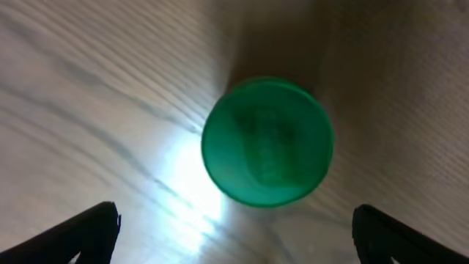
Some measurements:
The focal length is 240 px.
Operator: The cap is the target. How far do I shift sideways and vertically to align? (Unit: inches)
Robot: 0.6 inches to the right, then 0.7 inches up
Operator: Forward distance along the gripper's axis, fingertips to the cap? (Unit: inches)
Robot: around 1.1 inches
